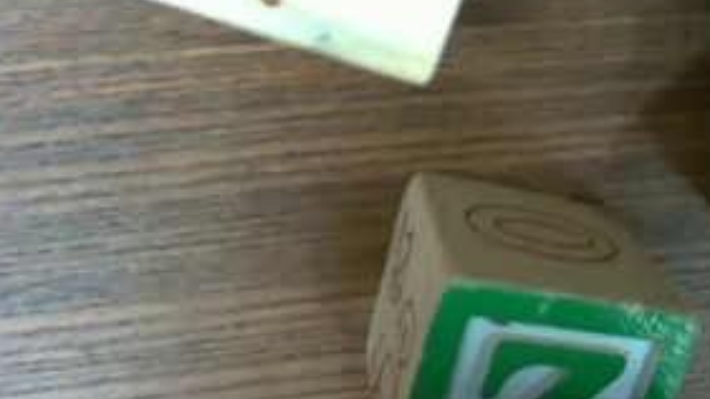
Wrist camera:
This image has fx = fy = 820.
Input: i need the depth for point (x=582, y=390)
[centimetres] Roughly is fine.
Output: about 9 cm
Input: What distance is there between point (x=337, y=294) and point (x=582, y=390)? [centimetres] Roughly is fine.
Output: about 4 cm
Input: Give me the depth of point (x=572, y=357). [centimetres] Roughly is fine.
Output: about 9 cm
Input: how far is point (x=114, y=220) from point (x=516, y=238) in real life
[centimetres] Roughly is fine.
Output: about 5 cm
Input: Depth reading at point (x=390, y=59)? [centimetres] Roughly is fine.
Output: about 7 cm
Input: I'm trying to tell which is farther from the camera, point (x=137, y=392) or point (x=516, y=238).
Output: point (x=137, y=392)
